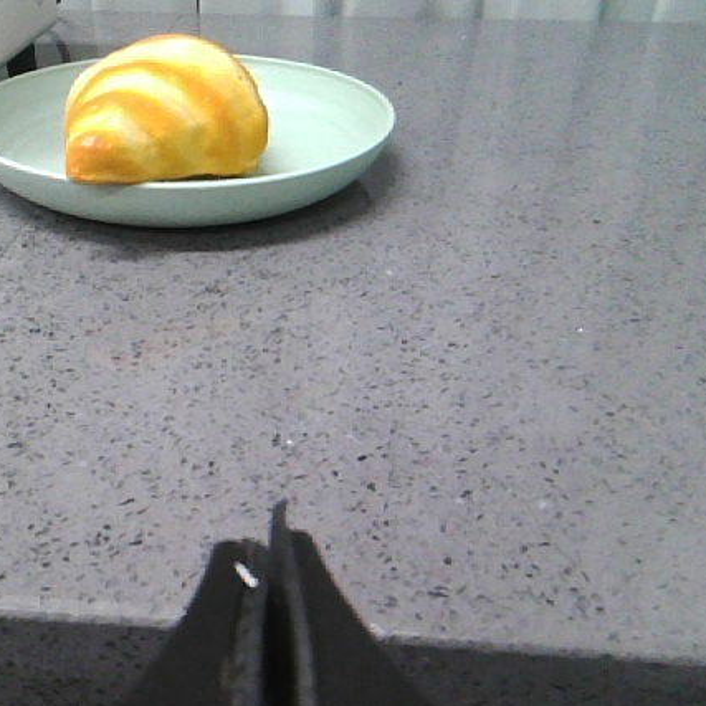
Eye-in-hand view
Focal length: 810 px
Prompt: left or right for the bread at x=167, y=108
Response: Left

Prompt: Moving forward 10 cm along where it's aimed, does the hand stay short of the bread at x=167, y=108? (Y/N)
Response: Y

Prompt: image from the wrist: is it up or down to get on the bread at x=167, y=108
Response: Up

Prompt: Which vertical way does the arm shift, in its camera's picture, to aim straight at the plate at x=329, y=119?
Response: Up

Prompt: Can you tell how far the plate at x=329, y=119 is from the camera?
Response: About 41.2 cm

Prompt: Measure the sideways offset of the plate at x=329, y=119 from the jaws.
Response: 3.5 cm to the right

